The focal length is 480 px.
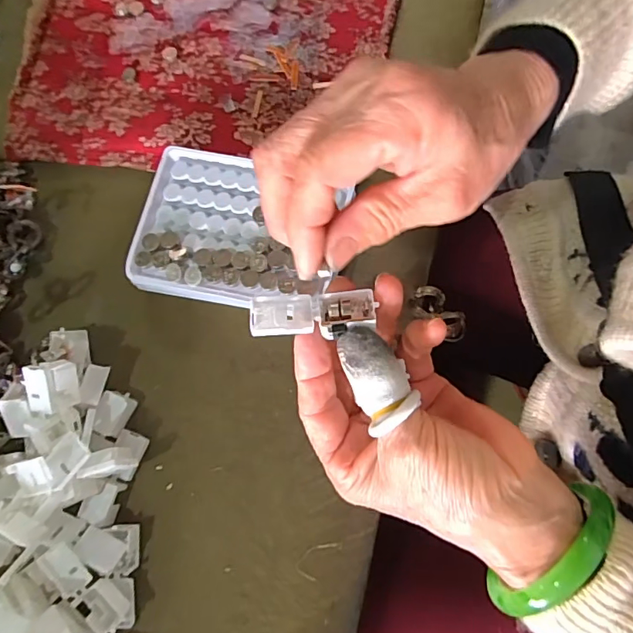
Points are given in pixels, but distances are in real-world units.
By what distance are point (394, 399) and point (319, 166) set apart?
0.319 feet

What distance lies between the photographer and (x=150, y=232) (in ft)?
1.056

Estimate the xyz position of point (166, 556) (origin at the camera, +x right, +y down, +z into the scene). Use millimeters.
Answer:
(-87, 143, 290)

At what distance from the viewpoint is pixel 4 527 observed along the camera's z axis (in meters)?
0.267

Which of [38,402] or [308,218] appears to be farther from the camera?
[38,402]

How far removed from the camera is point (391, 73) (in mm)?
170

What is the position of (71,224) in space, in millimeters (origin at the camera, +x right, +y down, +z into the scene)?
(-171, -64, 364)

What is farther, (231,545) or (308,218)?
(231,545)

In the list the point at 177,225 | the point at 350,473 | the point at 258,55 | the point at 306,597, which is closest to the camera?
the point at 350,473

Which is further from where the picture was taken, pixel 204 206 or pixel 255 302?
pixel 204 206

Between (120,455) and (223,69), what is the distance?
0.276 metres

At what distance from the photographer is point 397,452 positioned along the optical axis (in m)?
0.196

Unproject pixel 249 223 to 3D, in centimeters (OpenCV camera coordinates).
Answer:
(-4.0, -5.8, 31.5)

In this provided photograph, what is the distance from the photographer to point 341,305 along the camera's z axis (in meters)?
0.218

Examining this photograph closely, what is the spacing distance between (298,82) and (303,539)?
0.308 metres

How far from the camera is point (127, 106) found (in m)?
0.370

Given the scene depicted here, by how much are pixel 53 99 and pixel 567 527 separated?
1.419 ft

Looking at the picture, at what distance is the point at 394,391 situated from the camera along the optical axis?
7.94 inches

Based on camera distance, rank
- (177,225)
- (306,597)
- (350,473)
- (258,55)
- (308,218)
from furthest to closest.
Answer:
1. (258,55)
2. (177,225)
3. (306,597)
4. (350,473)
5. (308,218)

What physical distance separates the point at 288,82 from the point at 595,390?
29.9 centimetres

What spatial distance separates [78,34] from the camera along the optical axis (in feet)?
1.304

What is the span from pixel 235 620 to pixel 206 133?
0.309 m

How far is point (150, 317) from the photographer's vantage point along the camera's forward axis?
1.081ft
